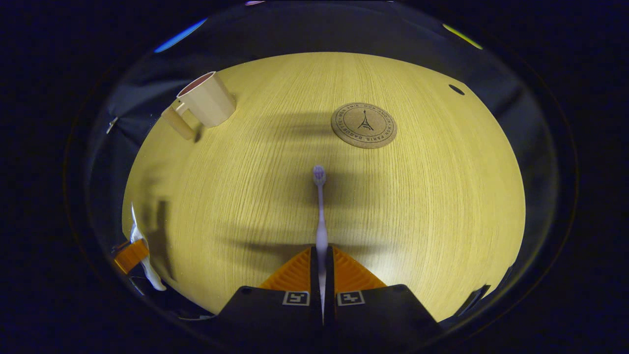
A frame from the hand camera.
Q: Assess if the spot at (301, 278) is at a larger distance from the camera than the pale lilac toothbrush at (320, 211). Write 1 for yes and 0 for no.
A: 0
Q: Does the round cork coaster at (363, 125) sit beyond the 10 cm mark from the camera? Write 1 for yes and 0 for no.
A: 1
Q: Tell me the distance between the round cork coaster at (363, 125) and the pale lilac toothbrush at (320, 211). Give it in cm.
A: About 14 cm
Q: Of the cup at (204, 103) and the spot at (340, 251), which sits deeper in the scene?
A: The cup at (204, 103)
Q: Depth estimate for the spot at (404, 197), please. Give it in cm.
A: About 16 cm
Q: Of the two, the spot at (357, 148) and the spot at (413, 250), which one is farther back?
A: The spot at (357, 148)
